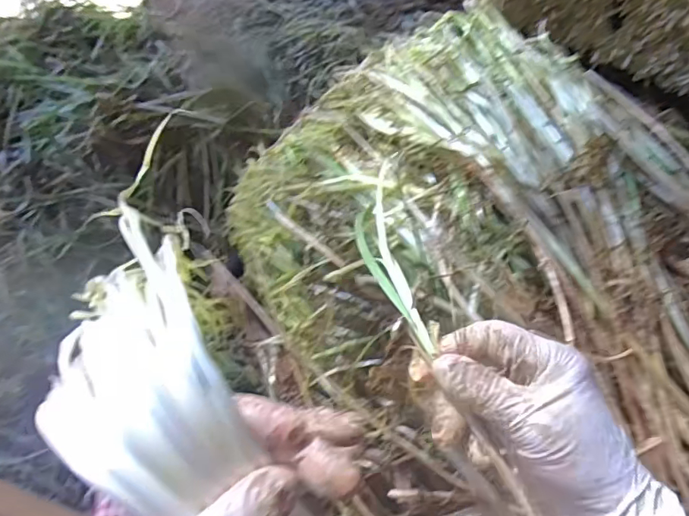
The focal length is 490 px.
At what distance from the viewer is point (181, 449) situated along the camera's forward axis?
215 mm

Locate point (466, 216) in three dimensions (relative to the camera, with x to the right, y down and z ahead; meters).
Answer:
(0.119, -0.040, 0.478)

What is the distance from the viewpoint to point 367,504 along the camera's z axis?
0.47 m

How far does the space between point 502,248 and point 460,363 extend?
21.9 cm

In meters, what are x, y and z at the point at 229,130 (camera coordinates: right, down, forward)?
(-0.230, -0.255, 0.981)

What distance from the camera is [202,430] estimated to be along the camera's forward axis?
0.21 meters

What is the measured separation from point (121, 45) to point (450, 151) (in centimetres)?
85.0

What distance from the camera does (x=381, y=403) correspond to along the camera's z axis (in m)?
0.49

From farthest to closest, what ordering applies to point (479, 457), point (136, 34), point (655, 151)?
1. point (136, 34)
2. point (655, 151)
3. point (479, 457)

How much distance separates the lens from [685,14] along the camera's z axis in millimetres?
952

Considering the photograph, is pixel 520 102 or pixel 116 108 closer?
pixel 520 102

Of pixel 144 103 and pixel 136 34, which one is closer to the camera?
pixel 144 103

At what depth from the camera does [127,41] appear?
3.406 ft

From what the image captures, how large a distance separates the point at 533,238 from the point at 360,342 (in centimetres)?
19.6

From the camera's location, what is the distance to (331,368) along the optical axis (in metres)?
0.52

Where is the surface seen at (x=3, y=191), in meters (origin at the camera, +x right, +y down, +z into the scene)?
(-0.603, -0.117, 0.866)

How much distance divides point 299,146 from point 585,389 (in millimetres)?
541

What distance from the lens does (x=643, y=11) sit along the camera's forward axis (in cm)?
98.9

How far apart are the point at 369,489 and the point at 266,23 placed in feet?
4.32

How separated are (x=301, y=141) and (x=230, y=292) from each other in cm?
24.2

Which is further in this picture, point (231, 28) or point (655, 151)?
point (231, 28)

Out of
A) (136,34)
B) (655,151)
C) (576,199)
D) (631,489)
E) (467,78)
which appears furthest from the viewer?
(136,34)

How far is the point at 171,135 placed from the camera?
90.3 centimetres
